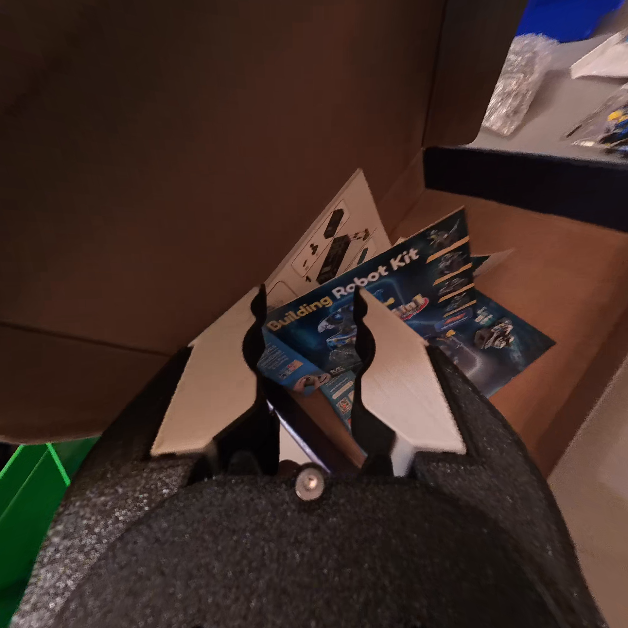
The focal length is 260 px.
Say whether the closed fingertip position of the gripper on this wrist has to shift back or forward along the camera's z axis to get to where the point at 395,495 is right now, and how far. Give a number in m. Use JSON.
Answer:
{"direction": "back", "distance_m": 0.103}

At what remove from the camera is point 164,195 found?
102 mm

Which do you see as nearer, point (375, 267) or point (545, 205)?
point (375, 267)

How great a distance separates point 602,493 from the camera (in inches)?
6.94

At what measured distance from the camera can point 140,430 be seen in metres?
0.065

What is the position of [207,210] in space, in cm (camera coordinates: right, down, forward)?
(-4.9, -4.8, 12.1)

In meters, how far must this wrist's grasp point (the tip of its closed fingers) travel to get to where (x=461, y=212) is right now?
0.098

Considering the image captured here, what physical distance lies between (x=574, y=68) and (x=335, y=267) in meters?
0.387

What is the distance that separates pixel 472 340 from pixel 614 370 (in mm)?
90

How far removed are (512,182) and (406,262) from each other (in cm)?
19.1

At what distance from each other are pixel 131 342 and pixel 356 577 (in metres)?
0.128

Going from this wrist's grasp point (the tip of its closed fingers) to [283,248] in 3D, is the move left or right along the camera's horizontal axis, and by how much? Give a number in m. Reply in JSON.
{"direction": "left", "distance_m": 0.021}

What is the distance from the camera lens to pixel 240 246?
0.151 metres

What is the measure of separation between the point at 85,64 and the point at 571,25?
0.540 meters

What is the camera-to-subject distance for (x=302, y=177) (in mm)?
162

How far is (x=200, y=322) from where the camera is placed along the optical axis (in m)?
0.158

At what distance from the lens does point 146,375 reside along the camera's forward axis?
0.466 feet

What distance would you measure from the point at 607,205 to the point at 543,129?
0.145 meters

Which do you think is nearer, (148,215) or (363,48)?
(148,215)

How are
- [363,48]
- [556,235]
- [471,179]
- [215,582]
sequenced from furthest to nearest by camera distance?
[471,179] > [556,235] > [363,48] > [215,582]

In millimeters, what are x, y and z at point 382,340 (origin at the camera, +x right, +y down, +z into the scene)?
(25, 10, 96)

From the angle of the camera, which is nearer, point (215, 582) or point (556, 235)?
point (215, 582)

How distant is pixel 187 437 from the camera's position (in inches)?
2.50

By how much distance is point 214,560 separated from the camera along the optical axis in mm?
42

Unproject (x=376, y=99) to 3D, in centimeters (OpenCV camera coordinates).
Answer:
(4.2, -14.6, 18.0)

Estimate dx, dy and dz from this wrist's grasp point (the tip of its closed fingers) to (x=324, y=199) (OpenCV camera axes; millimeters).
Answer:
(8, -69, 40)

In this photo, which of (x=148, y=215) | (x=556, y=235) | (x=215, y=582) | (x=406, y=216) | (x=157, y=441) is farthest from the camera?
(x=406, y=216)
